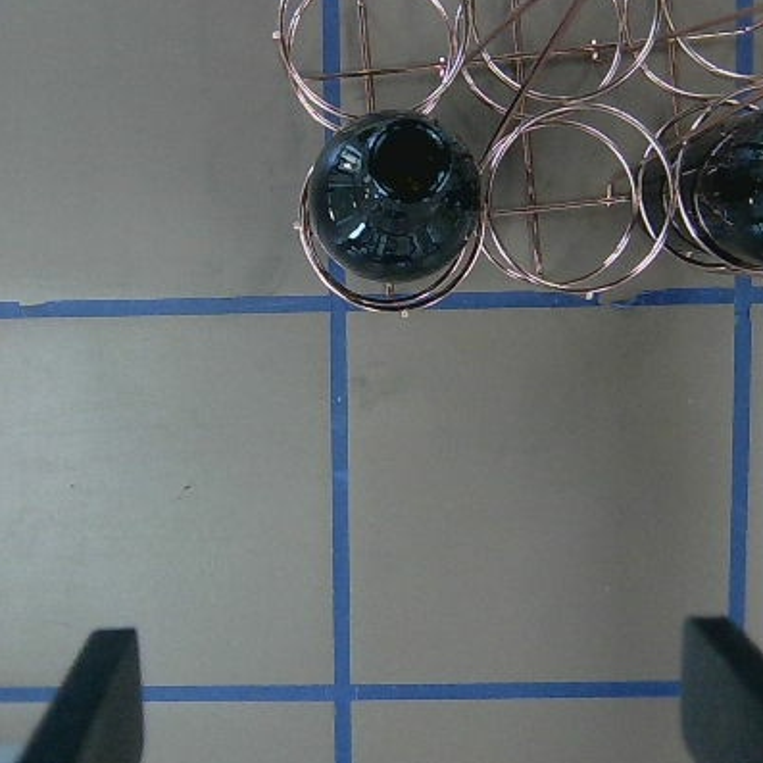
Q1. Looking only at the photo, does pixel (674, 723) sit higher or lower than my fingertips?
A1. Lower.

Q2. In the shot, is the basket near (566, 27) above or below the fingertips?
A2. Above.

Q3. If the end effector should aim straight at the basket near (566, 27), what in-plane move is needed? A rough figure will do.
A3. Right: 0.12 m; up: 0.19 m.

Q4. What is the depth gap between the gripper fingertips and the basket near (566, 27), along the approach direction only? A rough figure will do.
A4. 0.37 m.

